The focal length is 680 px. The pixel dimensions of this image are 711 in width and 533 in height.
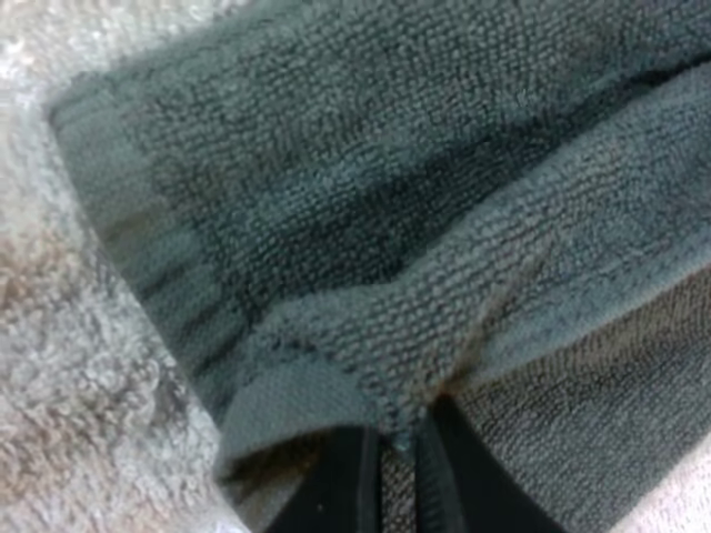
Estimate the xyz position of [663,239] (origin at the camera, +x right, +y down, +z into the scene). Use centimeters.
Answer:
(5.2, -0.7, 12.0)

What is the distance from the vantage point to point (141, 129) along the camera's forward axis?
9.0 cm

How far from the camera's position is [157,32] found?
103 mm

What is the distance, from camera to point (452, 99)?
10.7 cm

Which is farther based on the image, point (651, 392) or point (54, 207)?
point (651, 392)

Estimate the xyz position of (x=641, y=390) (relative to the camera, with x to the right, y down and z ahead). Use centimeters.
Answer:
(5.4, 2.2, 13.6)

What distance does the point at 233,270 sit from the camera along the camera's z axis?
0.10 meters

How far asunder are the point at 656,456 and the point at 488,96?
0.08 metres

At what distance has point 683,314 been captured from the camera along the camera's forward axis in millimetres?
138

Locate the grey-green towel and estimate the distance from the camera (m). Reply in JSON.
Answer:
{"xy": [389, 167], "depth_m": 0.104}

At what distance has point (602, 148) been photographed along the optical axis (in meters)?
0.12

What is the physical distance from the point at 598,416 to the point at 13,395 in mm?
104

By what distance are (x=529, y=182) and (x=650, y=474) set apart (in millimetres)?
67

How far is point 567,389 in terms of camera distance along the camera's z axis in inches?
5.05

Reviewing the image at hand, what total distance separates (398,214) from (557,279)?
0.03 m

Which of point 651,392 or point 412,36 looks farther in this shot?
point 651,392

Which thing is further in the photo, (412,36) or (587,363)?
(587,363)

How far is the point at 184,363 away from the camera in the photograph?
0.10 meters
